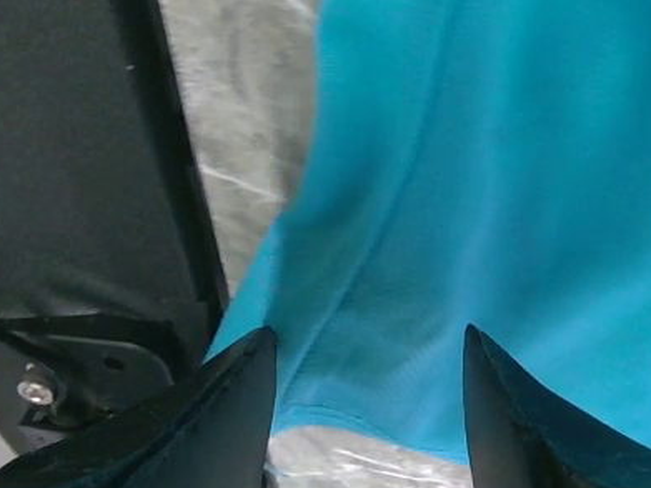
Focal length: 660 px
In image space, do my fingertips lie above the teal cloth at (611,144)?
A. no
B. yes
A.
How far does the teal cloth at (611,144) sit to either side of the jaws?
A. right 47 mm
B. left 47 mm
A.
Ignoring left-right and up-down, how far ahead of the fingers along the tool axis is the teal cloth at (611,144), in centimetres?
1.5 cm
